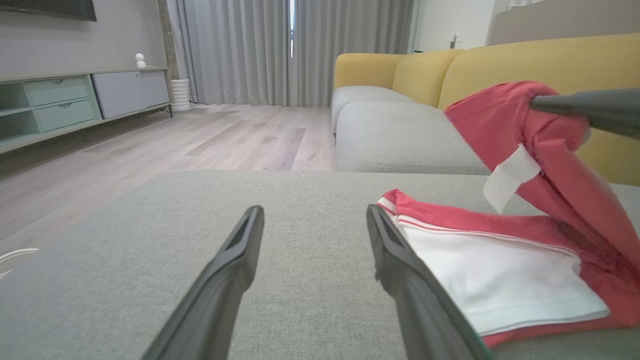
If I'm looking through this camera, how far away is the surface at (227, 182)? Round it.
0.43 metres.
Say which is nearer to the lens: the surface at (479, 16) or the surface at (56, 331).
The surface at (56, 331).
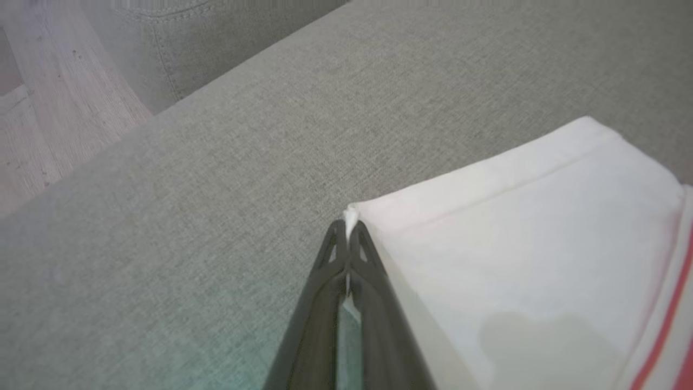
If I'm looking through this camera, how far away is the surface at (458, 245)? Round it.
0.11 metres.
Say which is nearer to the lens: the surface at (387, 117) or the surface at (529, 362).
The surface at (529, 362).
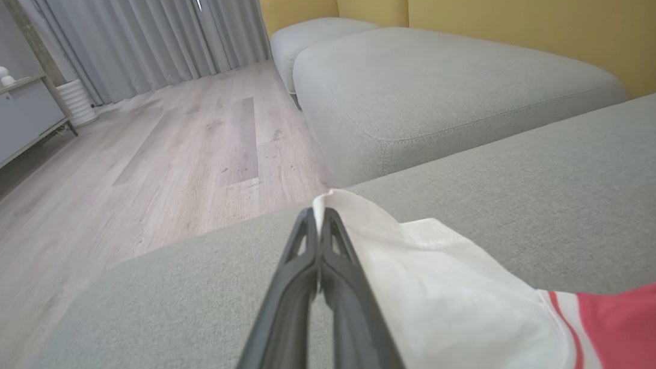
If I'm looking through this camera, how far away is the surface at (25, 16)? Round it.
2.16 metres.
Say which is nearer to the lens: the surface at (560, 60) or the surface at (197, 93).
The surface at (560, 60).
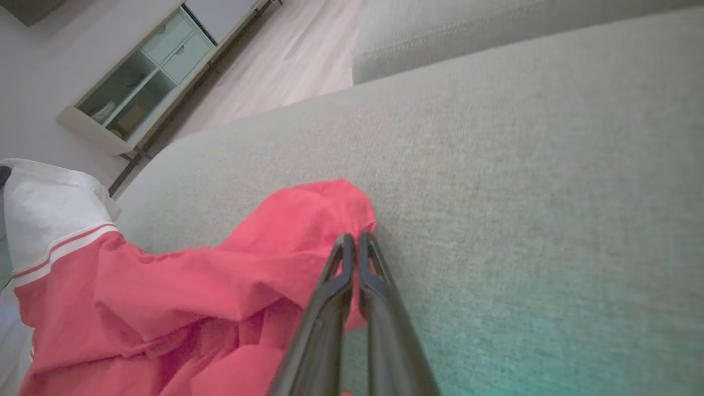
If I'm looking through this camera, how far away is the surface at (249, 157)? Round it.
0.30 metres.
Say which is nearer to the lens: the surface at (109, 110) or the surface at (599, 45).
The surface at (599, 45).
